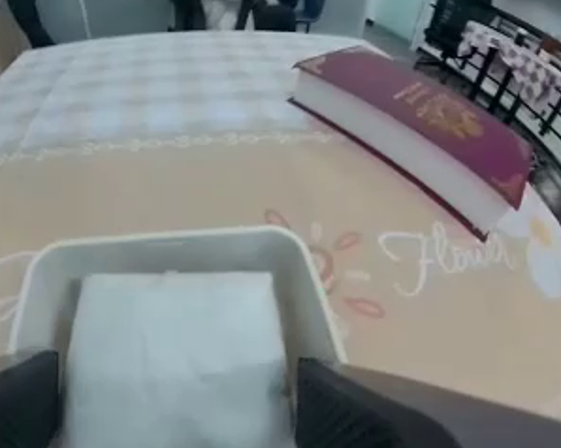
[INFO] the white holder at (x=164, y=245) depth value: 5 in.
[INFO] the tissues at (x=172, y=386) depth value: 3 in.
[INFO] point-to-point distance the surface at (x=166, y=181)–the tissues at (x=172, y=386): 7 in.
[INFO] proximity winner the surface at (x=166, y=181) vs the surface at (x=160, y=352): The surface at (x=160, y=352).
